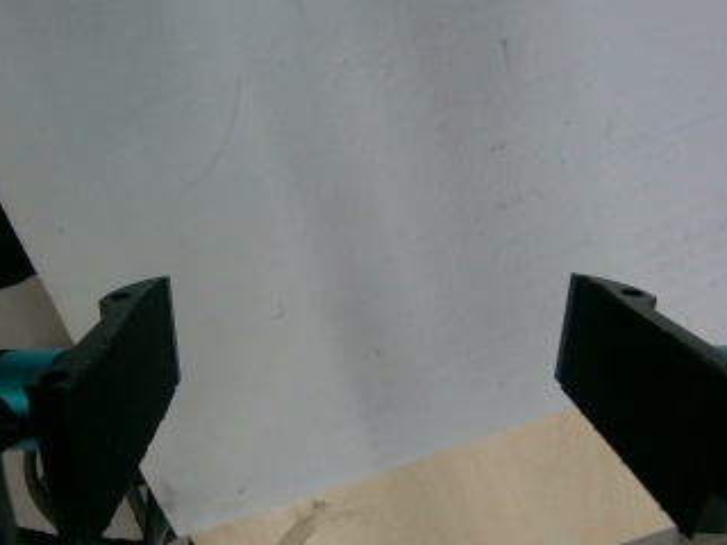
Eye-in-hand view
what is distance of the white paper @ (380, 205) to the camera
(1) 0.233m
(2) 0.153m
(1)
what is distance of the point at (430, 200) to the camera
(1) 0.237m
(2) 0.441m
(1)
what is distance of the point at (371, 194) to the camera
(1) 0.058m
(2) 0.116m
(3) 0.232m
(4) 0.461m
(3)
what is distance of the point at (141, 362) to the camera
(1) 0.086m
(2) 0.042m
(1)
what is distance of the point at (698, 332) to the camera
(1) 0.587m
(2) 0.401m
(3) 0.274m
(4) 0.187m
(3)
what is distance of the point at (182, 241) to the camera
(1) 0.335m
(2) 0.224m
(2)
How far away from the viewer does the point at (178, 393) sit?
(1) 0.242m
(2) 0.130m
(1)
